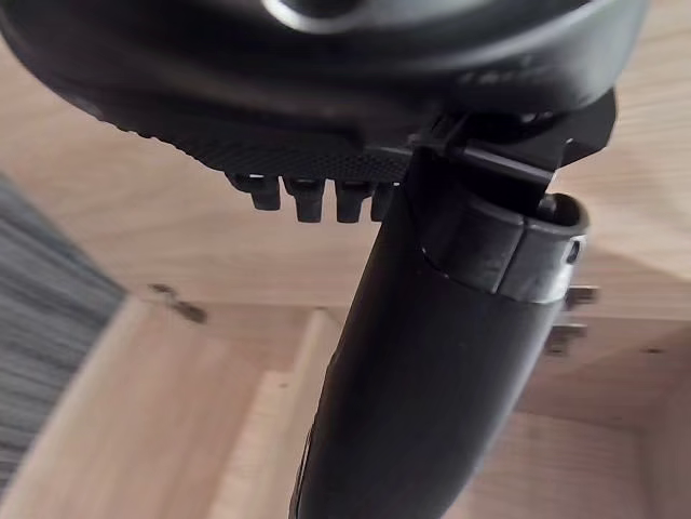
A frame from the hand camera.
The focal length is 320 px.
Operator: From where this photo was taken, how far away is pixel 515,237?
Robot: Approximately 4.3 centimetres
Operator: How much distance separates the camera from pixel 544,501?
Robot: Approximately 47.5 centimetres
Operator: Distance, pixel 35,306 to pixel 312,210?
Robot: Approximately 60.5 centimetres
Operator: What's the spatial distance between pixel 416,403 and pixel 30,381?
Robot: Approximately 69.6 centimetres
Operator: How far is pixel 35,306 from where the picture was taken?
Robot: Approximately 50.4 centimetres
